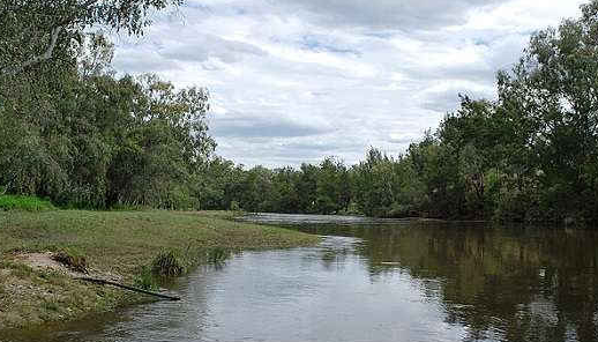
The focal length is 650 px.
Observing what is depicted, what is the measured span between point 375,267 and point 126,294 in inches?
489

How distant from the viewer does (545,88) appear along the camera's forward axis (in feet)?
221

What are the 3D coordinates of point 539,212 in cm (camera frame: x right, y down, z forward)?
(2808, 478, 7603)

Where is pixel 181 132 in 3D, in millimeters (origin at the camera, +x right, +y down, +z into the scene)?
(-13950, -4603, 77280)

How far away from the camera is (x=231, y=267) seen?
2538cm

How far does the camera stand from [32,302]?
46.8 ft

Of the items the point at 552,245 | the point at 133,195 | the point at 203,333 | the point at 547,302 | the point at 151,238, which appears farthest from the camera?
the point at 133,195

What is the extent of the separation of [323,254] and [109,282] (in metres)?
16.4

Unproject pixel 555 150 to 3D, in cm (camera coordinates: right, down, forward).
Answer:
(2686, -211, 6808)

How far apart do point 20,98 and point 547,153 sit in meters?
55.4

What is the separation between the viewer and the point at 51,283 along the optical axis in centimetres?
1571

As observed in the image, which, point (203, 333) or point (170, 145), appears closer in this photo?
point (203, 333)

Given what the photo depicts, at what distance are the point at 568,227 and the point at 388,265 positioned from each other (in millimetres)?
46610

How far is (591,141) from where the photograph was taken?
65142 mm

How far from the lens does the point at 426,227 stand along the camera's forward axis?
67990 millimetres

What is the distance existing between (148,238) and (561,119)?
167ft

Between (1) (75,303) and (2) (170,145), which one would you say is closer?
(1) (75,303)

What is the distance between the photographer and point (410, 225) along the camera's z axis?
70.8 metres

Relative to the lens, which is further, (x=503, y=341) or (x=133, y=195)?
(x=133, y=195)

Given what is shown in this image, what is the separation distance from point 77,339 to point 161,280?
27.2ft

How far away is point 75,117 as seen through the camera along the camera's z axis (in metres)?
53.0

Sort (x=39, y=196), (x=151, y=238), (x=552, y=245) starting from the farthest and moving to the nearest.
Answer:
(x=39, y=196), (x=552, y=245), (x=151, y=238)

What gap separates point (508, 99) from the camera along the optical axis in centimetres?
7182
